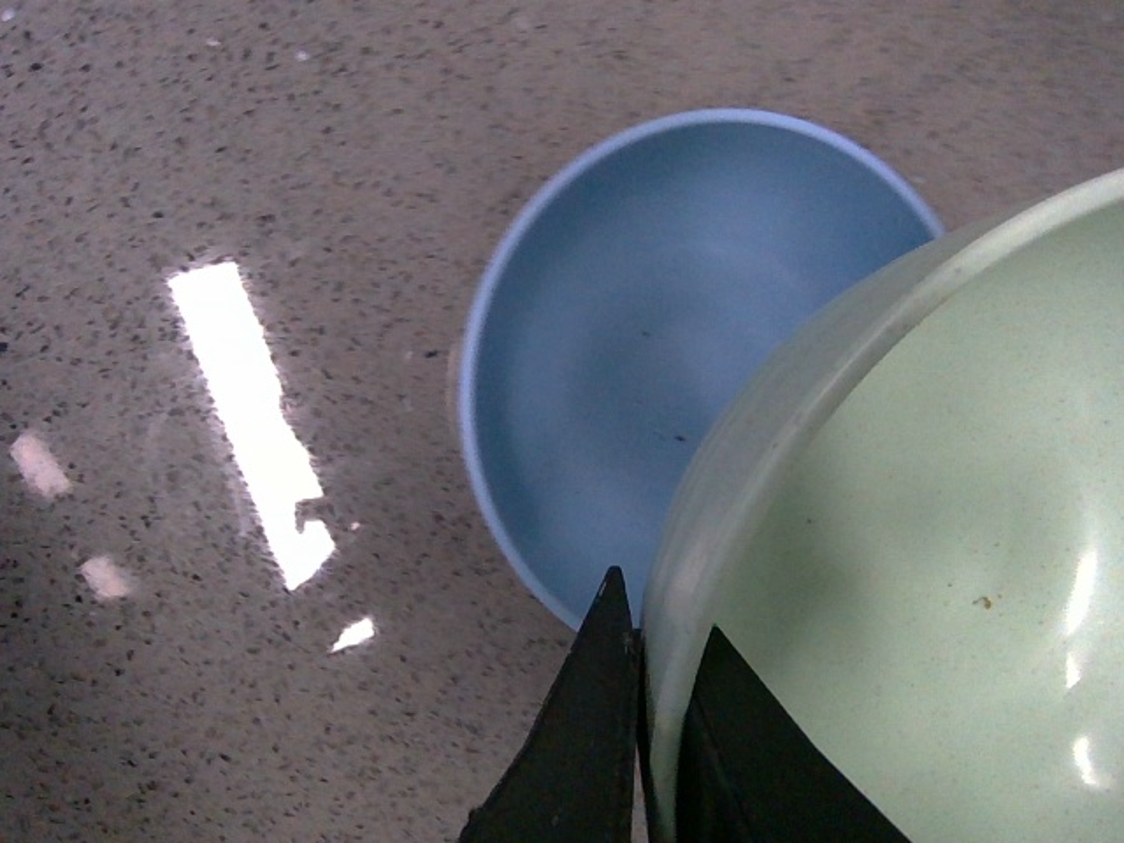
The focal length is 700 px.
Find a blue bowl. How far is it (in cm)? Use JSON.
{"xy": [670, 259], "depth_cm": 18.9}
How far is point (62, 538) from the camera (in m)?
0.181
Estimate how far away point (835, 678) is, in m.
0.133
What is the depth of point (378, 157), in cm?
19.2
